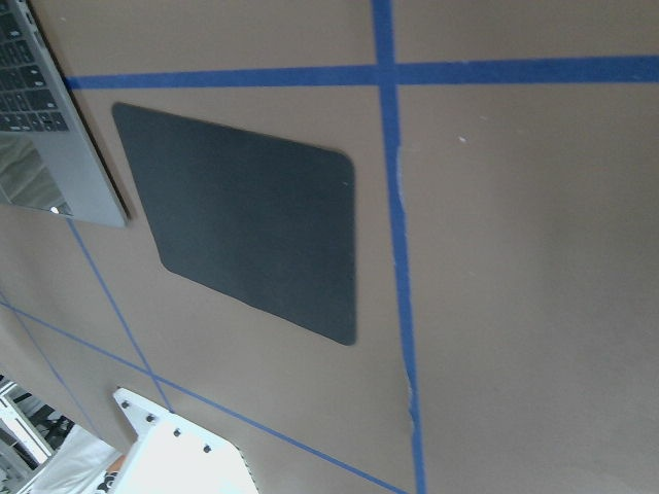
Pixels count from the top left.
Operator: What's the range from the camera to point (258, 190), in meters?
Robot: 0.318 m
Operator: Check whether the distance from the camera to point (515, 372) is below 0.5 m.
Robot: yes
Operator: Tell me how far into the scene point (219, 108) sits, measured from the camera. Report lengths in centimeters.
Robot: 29.5 cm
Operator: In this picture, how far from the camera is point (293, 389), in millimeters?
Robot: 453 mm
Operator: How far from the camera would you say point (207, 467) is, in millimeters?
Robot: 652 mm
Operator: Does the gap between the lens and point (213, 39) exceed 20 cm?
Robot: yes
